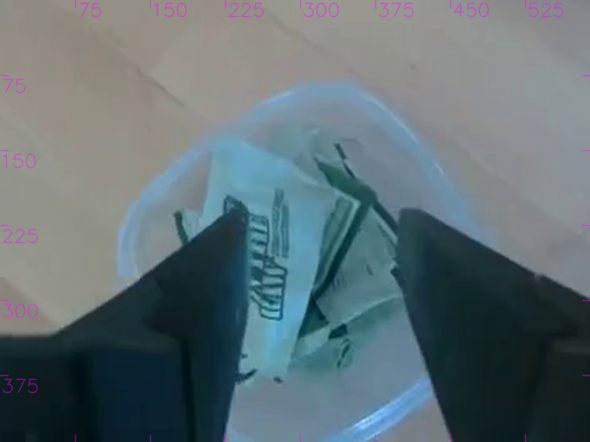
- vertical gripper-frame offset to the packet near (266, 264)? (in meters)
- 0.007 m down
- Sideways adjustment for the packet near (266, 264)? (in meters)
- 0.011 m left
